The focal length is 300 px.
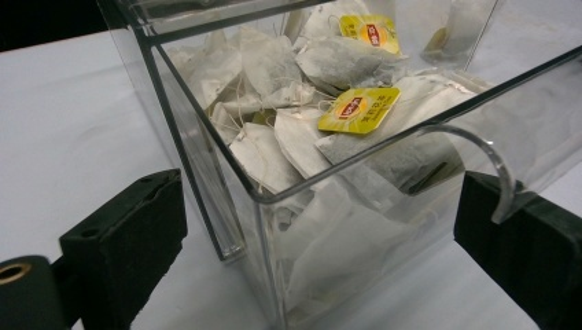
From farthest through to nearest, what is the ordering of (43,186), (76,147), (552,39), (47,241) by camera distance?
(552,39) > (76,147) > (43,186) > (47,241)

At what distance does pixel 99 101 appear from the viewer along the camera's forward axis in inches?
9.59

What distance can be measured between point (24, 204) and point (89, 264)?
0.163 metres

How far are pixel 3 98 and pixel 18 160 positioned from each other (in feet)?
0.306

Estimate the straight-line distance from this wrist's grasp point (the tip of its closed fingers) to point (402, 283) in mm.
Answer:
70

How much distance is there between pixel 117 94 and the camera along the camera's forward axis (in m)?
0.251

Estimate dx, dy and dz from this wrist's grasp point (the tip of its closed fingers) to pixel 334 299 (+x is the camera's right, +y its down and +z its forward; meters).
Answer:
(0.008, 0.048, 0.009)

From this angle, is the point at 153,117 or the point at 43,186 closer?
the point at 43,186

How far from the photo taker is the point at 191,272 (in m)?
0.144

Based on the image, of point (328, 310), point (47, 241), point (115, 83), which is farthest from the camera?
point (115, 83)

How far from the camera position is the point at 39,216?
16.7cm

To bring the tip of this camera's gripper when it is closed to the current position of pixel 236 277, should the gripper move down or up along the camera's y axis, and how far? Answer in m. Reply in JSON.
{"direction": "down", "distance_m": 0.046}

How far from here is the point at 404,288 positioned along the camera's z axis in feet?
0.455

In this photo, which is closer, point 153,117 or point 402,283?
point 402,283

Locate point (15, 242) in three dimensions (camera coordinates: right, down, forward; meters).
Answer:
(-0.145, 0.041, 0.156)

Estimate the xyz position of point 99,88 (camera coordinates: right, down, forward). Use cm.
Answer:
(-16.6, -6.6, 25.7)

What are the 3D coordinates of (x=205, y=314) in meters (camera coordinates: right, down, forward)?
(-0.038, 0.066, 0.131)

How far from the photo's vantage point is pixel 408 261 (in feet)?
0.484

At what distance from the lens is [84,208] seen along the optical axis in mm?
170

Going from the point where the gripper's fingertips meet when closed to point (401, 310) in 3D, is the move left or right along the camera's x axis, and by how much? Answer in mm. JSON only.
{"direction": "right", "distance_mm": 40}

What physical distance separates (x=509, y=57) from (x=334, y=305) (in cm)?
31.2

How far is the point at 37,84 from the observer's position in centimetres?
26.2

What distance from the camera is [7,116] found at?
23.1cm

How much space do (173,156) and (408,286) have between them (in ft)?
0.519

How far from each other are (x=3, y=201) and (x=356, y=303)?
207 millimetres

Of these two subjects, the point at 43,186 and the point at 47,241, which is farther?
the point at 43,186

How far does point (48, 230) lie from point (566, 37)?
0.497 metres
